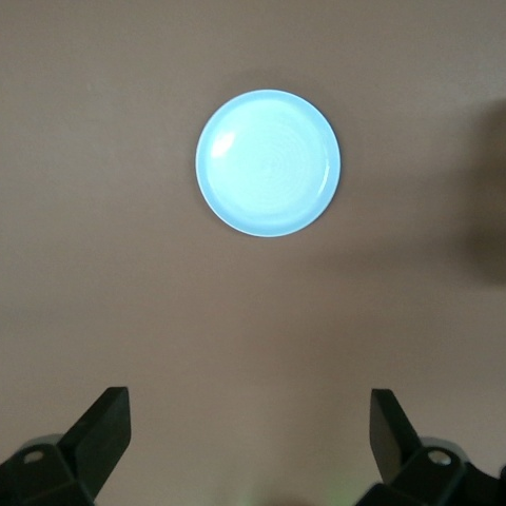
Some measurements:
How broad is the light blue plate? No need to be exact. Don't use digits. seven inches
